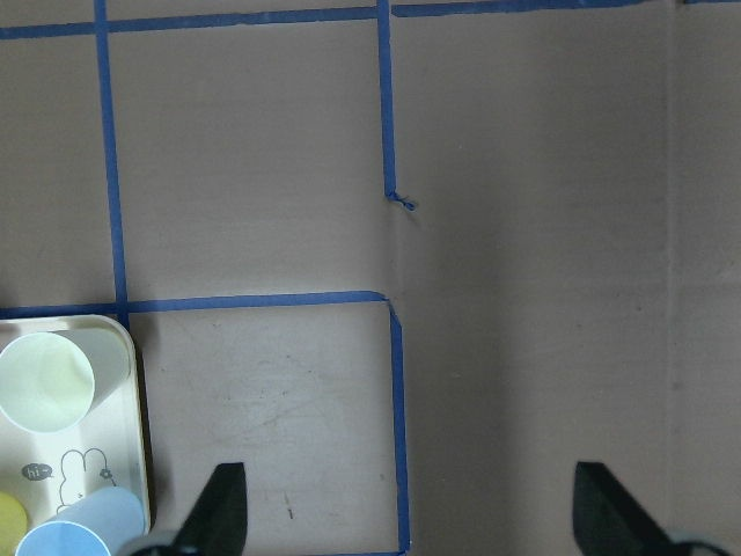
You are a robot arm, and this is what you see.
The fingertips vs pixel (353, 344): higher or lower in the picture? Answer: lower
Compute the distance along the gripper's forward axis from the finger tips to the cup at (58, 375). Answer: roughly 12.2in
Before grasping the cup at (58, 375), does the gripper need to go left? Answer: yes
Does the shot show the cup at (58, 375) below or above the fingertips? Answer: above
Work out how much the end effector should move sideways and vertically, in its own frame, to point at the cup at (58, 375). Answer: 11.6in to the left; 2.5in down
